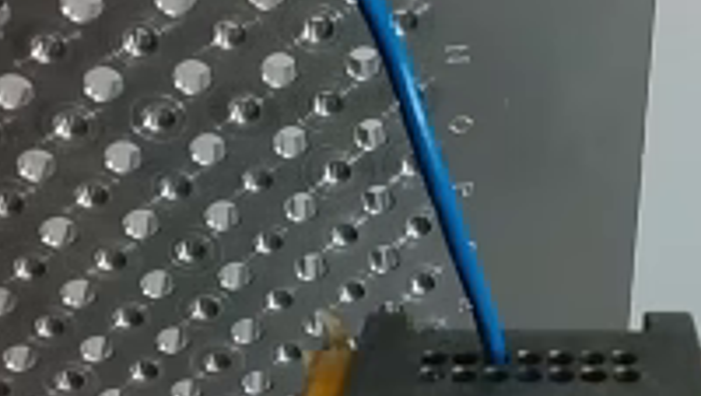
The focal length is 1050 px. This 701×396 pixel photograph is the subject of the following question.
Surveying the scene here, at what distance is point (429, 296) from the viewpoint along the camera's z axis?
0.30 m

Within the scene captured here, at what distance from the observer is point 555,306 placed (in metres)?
0.30

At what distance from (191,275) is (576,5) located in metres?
0.12

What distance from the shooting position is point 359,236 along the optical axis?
28.4 cm

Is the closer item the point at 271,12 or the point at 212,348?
the point at 271,12

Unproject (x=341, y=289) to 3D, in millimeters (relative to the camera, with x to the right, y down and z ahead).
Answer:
(-2, 25, 294)

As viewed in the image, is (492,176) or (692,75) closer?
(492,176)

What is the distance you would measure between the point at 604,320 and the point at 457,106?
8.8 cm

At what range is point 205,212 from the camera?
10.95 inches

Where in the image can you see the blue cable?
(376,15)

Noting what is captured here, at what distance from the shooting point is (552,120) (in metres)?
0.27

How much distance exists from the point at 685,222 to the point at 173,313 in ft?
2.98

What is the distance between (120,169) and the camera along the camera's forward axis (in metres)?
0.27

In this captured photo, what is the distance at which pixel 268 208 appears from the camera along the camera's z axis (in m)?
0.28

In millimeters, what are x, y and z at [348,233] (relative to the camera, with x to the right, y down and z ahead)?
(0, 9, 285)

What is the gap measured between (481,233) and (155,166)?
8.6 cm

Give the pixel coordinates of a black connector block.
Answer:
(527, 390)

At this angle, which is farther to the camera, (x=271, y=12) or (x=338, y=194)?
(x=338, y=194)

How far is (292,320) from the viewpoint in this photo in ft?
0.98
